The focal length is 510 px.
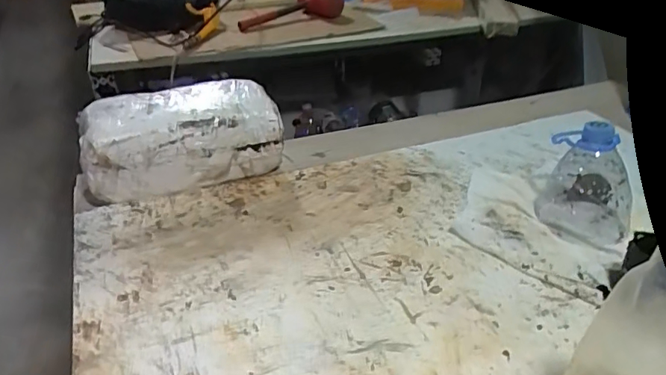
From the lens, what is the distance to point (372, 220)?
0.638 meters

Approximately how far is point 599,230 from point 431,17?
1121 millimetres

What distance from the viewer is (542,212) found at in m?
0.654

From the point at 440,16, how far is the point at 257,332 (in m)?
1.329

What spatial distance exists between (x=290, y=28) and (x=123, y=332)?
4.329 ft

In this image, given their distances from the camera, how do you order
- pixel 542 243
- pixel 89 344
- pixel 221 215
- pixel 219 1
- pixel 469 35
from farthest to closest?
1. pixel 469 35
2. pixel 219 1
3. pixel 221 215
4. pixel 542 243
5. pixel 89 344

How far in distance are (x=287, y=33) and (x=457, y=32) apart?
52.2cm

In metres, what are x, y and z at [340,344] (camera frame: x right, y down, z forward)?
(0.007, 0.146, 0.474)

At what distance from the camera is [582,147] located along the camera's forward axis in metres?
0.591

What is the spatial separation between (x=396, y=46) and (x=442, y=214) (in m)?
1.017

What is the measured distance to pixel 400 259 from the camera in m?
0.579

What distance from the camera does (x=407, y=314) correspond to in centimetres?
50.8

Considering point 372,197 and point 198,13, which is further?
point 198,13

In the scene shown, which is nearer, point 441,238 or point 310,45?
point 441,238

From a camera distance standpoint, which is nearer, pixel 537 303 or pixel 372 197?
pixel 537 303

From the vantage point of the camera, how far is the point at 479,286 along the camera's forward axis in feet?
1.778

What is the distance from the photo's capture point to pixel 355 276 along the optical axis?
0.554 metres

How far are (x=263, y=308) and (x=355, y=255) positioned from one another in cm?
12.6

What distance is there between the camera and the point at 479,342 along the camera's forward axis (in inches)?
18.86

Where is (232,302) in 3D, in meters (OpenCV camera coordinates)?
(-0.102, 0.117, 0.519)

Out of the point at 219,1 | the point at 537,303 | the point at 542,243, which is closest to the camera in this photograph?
the point at 537,303

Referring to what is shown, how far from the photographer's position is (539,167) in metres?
0.738

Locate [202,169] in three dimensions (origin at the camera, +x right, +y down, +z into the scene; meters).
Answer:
(-0.173, -0.024, 0.678)
